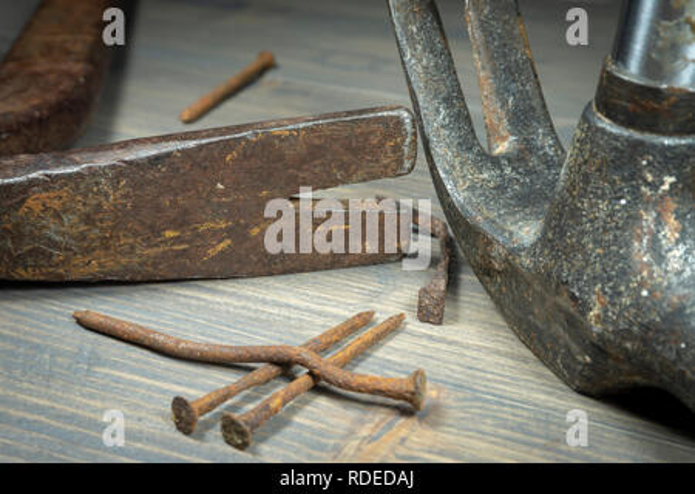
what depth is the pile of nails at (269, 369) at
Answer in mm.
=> 258
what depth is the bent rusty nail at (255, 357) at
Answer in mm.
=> 260
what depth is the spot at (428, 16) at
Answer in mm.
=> 295
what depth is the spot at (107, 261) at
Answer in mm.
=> 287
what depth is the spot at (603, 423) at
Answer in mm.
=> 250
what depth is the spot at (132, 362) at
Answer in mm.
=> 268
